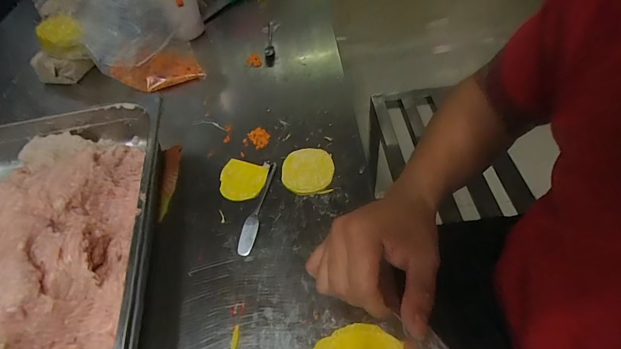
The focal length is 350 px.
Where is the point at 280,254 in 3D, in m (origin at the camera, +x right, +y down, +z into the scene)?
(-0.035, 0.094, 0.409)

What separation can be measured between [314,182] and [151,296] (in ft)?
0.77

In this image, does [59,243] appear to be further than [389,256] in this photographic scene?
Yes

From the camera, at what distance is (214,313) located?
0.37 m

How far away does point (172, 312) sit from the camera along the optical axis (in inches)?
14.69

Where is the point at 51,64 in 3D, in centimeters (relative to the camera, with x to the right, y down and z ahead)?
(-46.4, -19.8, 62.6)

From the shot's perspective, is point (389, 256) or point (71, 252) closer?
point (389, 256)

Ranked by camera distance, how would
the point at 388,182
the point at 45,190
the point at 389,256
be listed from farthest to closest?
the point at 388,182 > the point at 45,190 > the point at 389,256

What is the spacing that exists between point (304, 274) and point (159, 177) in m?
0.25

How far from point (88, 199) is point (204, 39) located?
509 mm

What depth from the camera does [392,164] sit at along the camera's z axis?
3.302 feet

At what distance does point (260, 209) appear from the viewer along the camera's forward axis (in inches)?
17.59

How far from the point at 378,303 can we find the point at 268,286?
0.17 metres

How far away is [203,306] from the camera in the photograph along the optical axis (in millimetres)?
377

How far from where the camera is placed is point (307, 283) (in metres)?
0.38

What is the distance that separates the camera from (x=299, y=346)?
0.34 metres

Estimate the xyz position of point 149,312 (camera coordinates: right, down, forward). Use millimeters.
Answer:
(-168, 144, 365)

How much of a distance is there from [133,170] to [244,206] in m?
0.15

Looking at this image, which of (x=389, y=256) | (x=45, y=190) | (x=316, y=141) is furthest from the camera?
(x=316, y=141)

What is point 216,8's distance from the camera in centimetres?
81.1

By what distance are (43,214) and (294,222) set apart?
26.6cm

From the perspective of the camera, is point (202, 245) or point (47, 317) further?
point (202, 245)

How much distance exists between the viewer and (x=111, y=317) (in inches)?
13.01
